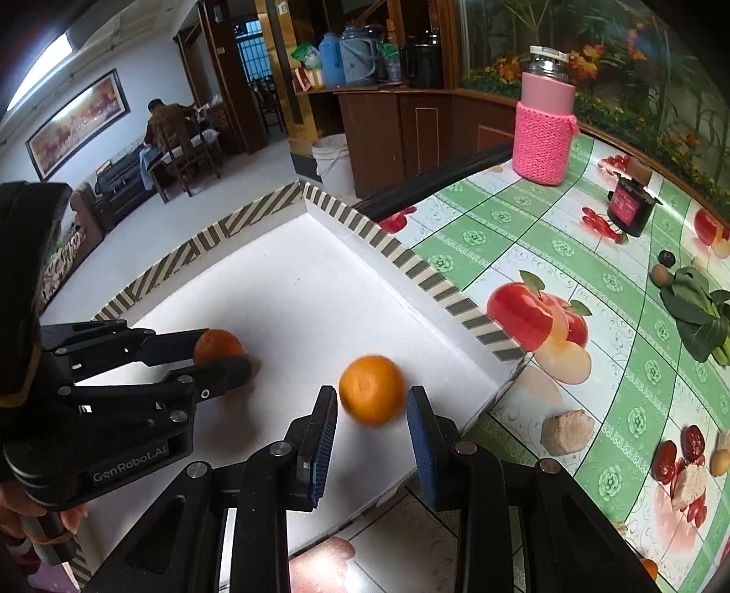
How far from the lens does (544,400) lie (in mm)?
139

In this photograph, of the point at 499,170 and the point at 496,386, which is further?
the point at 499,170

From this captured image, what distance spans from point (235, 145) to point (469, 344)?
3.84 meters

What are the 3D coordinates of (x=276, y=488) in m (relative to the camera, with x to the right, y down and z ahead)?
(-0.024, 0.042, 0.061)

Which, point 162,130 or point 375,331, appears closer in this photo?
point 375,331

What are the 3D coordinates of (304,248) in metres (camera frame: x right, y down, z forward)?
(-0.051, -0.061, 0.218)

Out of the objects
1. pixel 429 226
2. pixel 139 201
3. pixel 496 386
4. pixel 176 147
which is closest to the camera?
pixel 496 386

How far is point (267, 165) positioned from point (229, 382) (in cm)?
289.0

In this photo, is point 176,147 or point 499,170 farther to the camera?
point 176,147

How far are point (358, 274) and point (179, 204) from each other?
3.12 m

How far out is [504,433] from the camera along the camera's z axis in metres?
0.13

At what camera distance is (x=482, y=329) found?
0.459ft

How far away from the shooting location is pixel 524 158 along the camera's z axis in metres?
0.27

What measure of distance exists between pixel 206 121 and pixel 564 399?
4.15 meters

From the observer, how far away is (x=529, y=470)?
6.7 cm

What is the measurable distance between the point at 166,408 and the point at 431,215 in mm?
253

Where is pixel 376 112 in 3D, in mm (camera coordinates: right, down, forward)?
(42, -1019, 1070)

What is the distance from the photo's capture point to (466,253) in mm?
216

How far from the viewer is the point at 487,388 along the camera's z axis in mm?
145

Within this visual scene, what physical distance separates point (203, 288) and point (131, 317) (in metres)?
0.08

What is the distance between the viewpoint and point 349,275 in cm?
19.9

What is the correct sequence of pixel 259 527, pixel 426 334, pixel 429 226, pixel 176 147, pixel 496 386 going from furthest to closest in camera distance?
pixel 176 147 → pixel 429 226 → pixel 426 334 → pixel 496 386 → pixel 259 527

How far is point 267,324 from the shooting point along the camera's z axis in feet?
0.59
